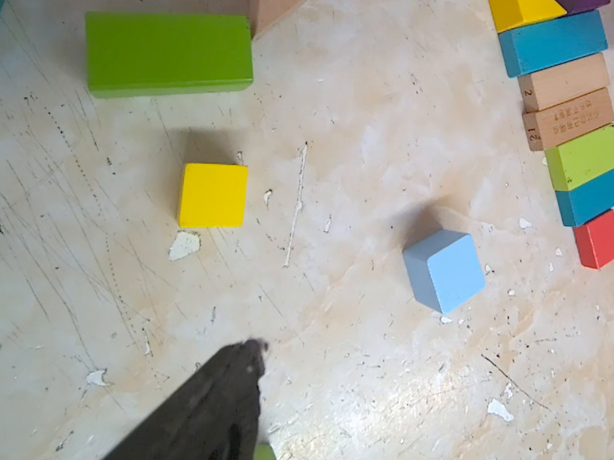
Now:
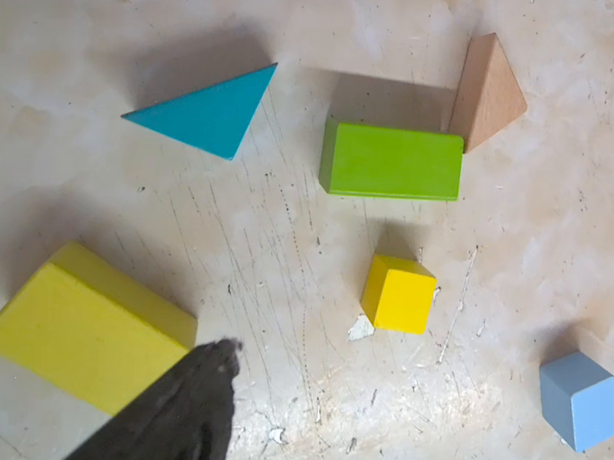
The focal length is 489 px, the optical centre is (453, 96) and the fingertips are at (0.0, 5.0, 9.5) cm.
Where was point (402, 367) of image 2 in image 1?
[242, 278]
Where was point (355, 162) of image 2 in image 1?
[116, 54]
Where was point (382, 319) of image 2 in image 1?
[187, 219]
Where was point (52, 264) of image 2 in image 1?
out of view
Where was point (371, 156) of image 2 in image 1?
[136, 47]
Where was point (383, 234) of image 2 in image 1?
[190, 143]
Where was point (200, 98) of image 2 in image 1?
out of view
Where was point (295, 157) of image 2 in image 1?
[60, 74]
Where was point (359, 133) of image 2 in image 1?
[111, 21]
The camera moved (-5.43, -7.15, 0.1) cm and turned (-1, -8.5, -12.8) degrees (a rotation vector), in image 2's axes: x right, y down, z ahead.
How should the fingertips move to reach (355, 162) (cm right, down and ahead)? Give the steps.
Same point in image 1: (116, 54)
Lens distortion: small
Corrected for the turn = (116, 54) rotated by (1, 8.5, 12.8) degrees = (229, -11)
Shift in y = -11 − 162 = -173 px
Pixels from centre = -11 − 96 = -107 px
Depth = (focal length × move down − pixels from centre × move ahead) ÷ shift = (489 × (-7.15) − (-107) × 0.1) ÷ (-173) = (-3496.35 − (-10.7)) ÷ (-173) = -3485.65 ÷ (-173) = 20.1 cm
Right of the camera ≈ -4.0 cm
Down from the camera ≈ 2.5 cm
From the fingertips = (right, down, depth) − fingertips = (-4.0, 2.5, 20.1) − (0.0, 5.0, 9.5) = (-4.0, -2.5, 10.6) cm
Would the fingertips close on that exact spot? no
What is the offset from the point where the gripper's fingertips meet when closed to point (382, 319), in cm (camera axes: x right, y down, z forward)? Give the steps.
Same point in image 1: (187, 219)
Lens distortion: small
Corrected for the turn = (187, 219) rotated by (1, 8.5, 12.8) degrees = (257, 152)
Shift in y = 152 − 319 = -167 px
Pixels from centre = 152 − 96 = 56 px
Depth = (focal length × move down − pixels from centre × move ahead) ÷ shift = (489 × (-7.15) − 56 × 0.1) ÷ (-167) = (-3496.35 − 5.6) ÷ (-167) = -3501.95 ÷ (-167) = 21.0 cm
Right of the camera ≈ -3.1 cm
Down from the camera ≈ 9.0 cm
From the fingertips = (right, down, depth) − fingertips = (-3.1, 9.0, 21.0) − (0.0, 5.0, 9.5) = (-3.1, 4.0, 11.5) cm
Would the fingertips close on that exact spot? no
